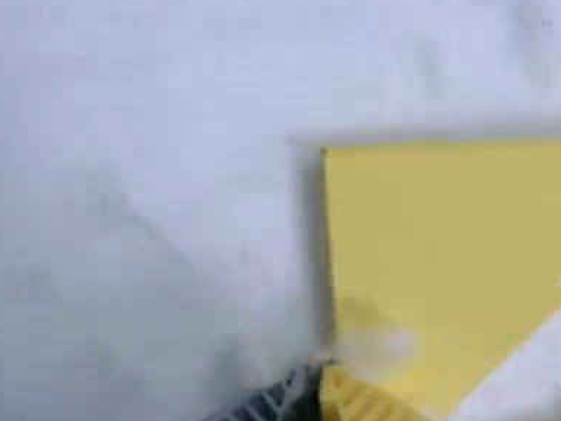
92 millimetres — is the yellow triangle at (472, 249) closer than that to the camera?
Nope.
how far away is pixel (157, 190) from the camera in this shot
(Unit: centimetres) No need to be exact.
13 centimetres.
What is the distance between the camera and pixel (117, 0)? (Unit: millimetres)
122 millimetres.
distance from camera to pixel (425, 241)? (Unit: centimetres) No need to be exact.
12 centimetres.
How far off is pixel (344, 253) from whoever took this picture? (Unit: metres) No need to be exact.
0.12 metres.
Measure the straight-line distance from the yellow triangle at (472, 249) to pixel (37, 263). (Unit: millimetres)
83 millimetres.
